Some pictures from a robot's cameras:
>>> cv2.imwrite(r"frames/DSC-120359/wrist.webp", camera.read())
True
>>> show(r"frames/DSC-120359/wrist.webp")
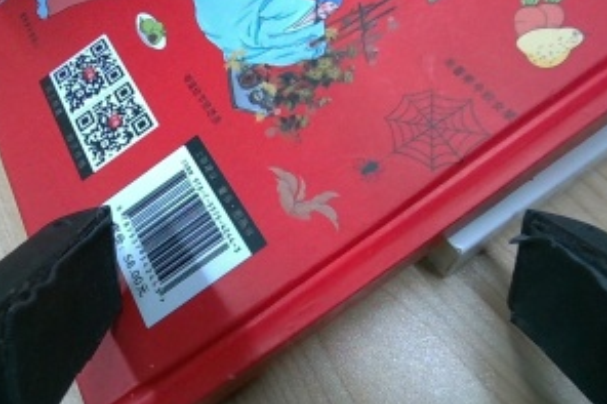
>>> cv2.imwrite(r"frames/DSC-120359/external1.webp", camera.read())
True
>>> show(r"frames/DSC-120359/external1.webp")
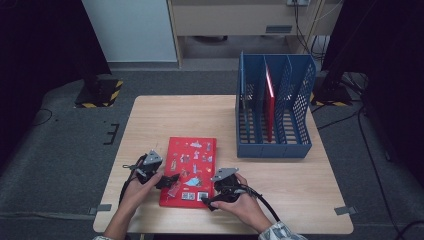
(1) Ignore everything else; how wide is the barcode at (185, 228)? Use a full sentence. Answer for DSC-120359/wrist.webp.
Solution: The real width of the barcode at (185, 228) is roughly 1.5 cm.
